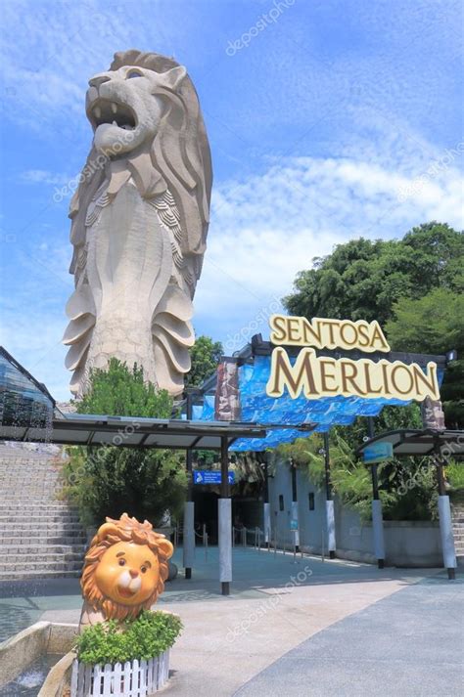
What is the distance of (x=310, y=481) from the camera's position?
2186 centimetres

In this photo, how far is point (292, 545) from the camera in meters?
23.6

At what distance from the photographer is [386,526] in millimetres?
16781

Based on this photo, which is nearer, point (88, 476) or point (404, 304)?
point (88, 476)

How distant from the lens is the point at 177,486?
1580 centimetres

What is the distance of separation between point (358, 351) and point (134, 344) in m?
15.4

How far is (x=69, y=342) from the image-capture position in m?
30.0

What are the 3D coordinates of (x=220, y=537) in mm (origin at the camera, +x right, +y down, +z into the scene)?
(-218, 3663, 11977)

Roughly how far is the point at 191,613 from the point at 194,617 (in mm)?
361

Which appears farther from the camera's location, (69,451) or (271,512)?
(271,512)

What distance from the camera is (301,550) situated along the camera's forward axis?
21.9 metres

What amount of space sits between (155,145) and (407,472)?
66.2 feet

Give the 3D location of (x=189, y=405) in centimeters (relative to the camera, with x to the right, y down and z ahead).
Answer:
(-122, 163, 1769)

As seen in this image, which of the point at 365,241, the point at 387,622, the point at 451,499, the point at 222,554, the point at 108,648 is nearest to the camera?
the point at 108,648

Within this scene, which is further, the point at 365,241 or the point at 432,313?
the point at 365,241

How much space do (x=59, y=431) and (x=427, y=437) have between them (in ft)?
26.6

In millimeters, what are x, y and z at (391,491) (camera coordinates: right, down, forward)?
(4655, 4183, 18078)

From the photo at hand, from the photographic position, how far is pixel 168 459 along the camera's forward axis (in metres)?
16.0

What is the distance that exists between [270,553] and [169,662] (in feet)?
53.6

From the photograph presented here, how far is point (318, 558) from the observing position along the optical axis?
65.3 feet

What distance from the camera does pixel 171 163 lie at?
30703mm

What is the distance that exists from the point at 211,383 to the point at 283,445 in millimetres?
6814

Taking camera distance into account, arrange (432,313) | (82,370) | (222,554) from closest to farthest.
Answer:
(222,554), (432,313), (82,370)
